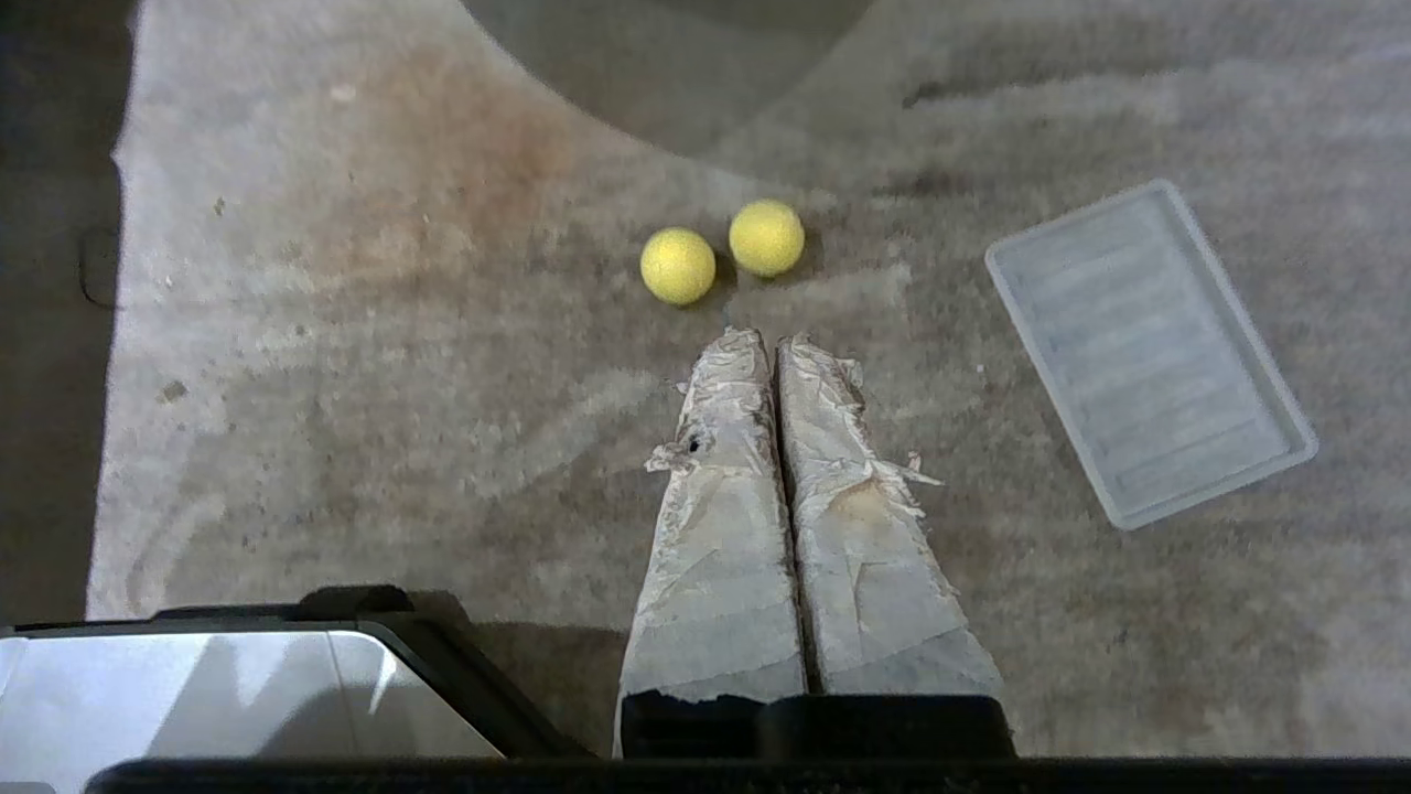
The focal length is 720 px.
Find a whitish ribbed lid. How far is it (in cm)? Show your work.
Location: (1148, 352)
Opposite edges: (1081, 208), (1220, 495)
Size in pixels = sqrt((1220 - 1081)^2 + (495 - 208)^2) = 319 px
Actual size ≈ 27.6 cm
Distance from the camera = focal length * actual size / size in pixels = 720 * 27.6 / 319 = 62.3 cm
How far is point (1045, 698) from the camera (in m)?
0.590
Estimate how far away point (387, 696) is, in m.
0.393
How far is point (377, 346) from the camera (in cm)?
69.5
